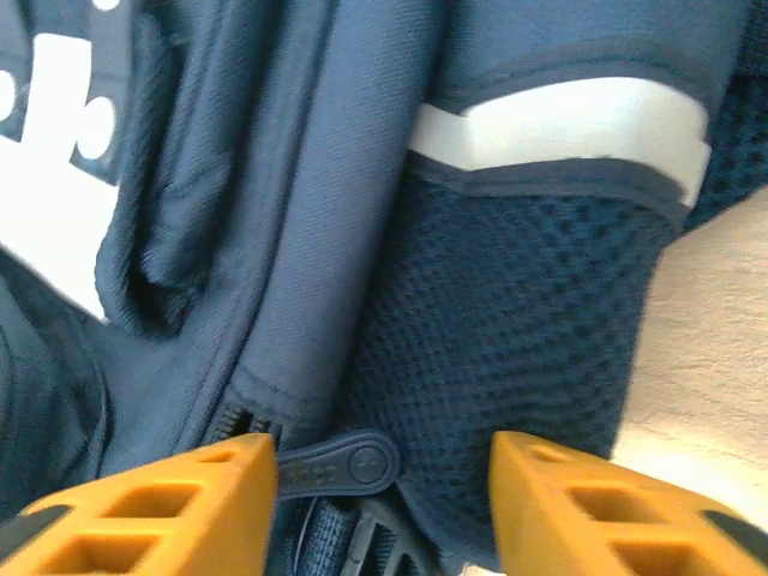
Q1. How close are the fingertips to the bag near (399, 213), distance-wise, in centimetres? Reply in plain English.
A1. The distance separating the bag near (399, 213) from the fingertips is 4.9 cm.

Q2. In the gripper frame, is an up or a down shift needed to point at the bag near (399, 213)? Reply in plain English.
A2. In the tool frame, the vertical direction toward the bag near (399, 213) is up.

